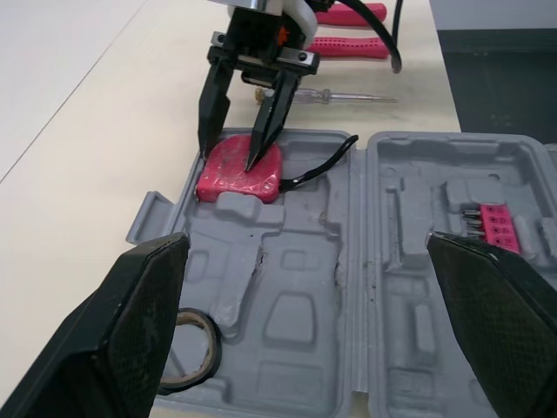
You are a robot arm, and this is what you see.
Q: whats closer to the camera point (250, 209) or point (136, 45)
Reply in plain English.
A: Pretty sure it's point (250, 209).
Q: Please identify which of point (369, 401) and point (419, 333) is nearest the camera. Reply in plain English.
A: Point (369, 401) is nearer the lens.
Q: I want to know how far point (199, 384) is from the camera. Reply in plain English.
A: Its depth is about 6.7 inches.
Q: How far away from the viewer does point (208, 345) sit? Reply in plain English.
A: Close to 7.2 inches.
Q: depth from camera for point (297, 386)
Reply in plain English.
A: Somewhere near 6.9 inches.
